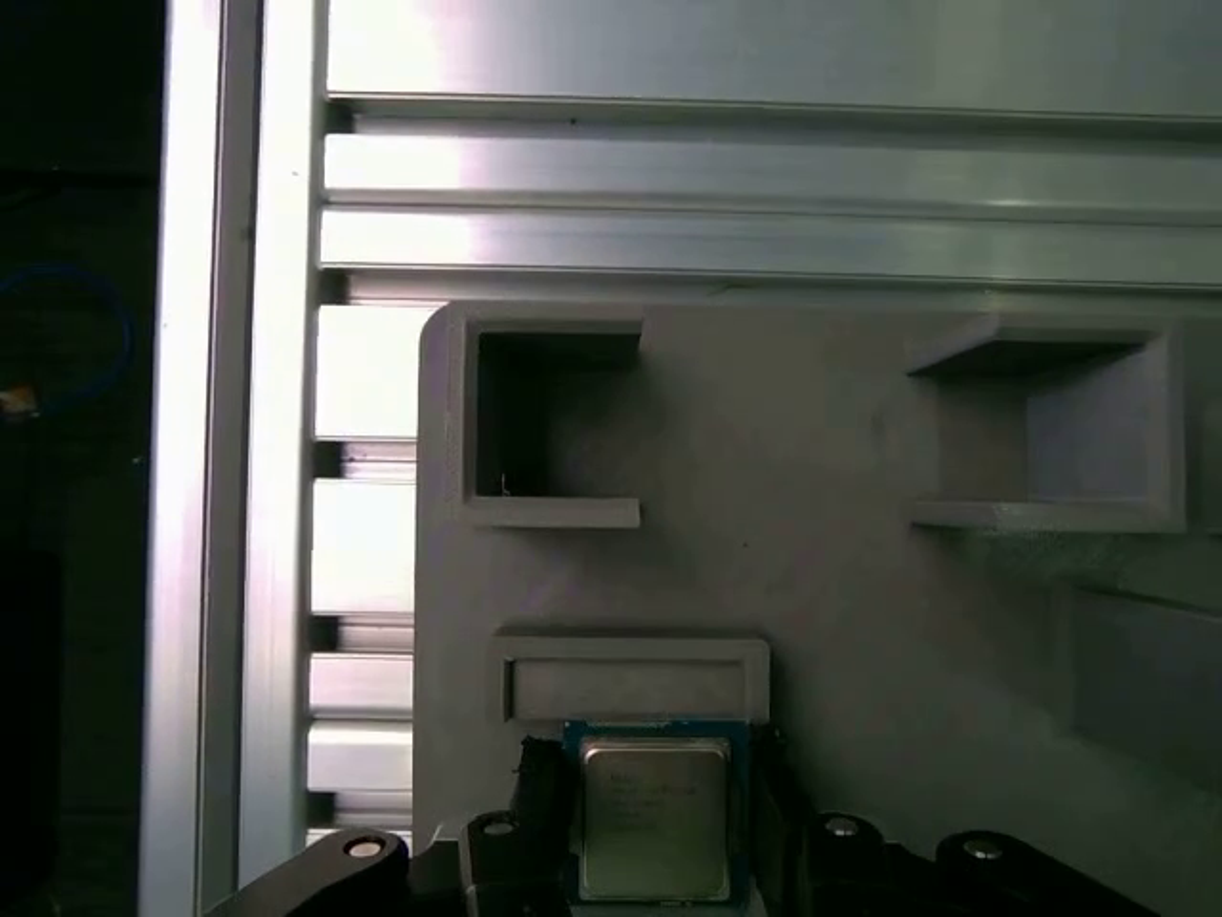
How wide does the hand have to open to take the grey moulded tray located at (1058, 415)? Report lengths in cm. 4.6 centimetres
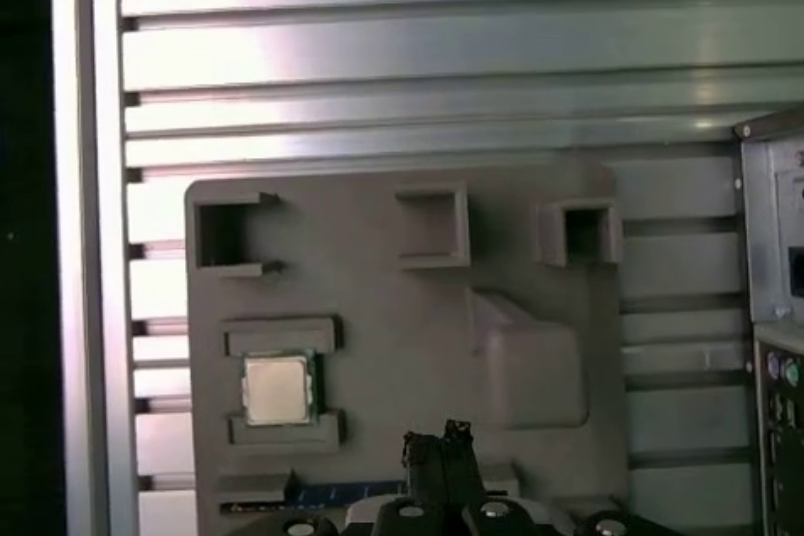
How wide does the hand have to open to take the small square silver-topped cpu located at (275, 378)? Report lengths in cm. 3.4 centimetres
